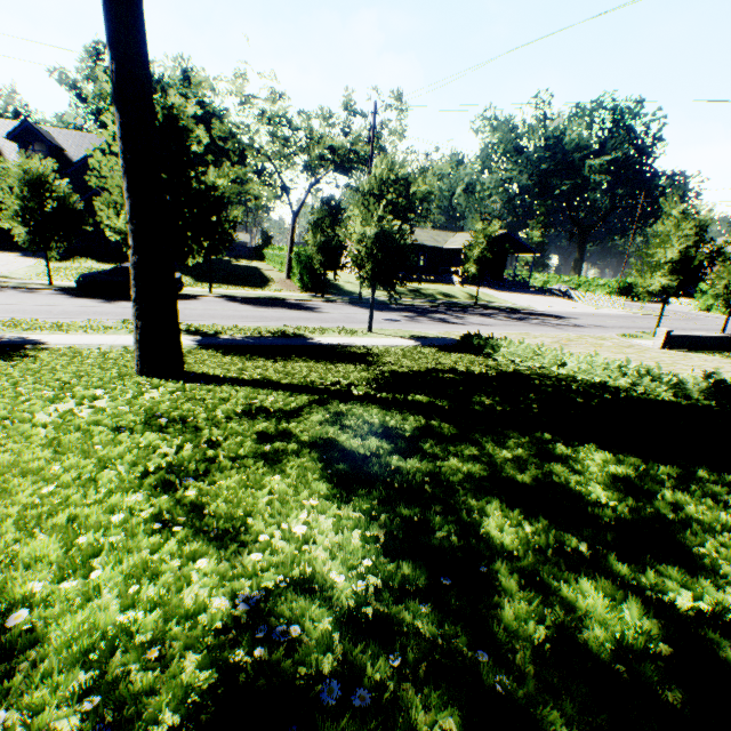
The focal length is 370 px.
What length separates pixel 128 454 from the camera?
339cm

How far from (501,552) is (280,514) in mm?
1506

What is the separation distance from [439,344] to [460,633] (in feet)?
40.7

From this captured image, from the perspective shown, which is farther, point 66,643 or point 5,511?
point 5,511

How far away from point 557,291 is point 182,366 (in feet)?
156

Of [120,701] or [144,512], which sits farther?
[144,512]

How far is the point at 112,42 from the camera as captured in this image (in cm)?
538

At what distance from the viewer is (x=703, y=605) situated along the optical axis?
2051 millimetres

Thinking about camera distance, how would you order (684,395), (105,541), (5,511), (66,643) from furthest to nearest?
1. (684,395)
2. (5,511)
3. (105,541)
4. (66,643)

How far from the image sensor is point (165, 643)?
1.66m

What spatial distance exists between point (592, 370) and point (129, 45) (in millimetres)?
10420

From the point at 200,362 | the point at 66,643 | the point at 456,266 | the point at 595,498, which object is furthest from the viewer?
the point at 456,266

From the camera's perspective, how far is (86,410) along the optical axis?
4.91 meters

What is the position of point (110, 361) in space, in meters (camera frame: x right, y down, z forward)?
(-5.80, -0.09, 8.30)

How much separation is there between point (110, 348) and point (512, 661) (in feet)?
37.3

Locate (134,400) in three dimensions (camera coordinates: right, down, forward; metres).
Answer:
(-3.39, 0.51, 5.36)

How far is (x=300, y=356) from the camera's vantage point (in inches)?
391

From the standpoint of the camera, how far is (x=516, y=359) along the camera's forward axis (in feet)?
34.9

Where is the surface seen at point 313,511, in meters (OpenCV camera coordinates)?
(-0.38, 1.07, 2.69)

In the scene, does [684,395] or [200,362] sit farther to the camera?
[200,362]

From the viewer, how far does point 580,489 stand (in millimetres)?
3043

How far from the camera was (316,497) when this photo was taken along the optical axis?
2.88 metres

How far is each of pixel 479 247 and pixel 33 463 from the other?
27766mm
